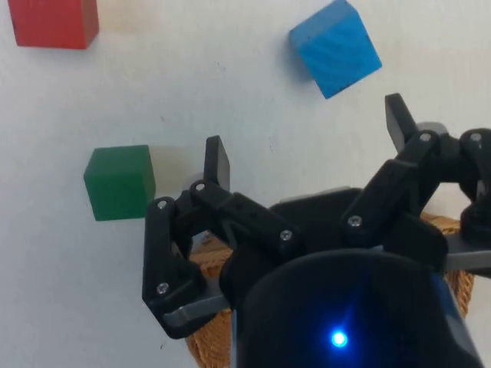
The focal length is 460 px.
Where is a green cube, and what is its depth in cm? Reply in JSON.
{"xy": [118, 175], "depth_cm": 39.8}
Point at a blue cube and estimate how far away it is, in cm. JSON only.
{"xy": [331, 42], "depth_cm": 34.5}
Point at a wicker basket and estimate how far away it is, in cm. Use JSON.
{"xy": [209, 344], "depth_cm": 53.0}
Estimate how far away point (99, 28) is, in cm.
38.1
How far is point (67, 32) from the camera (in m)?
0.33
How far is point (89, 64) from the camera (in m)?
0.40
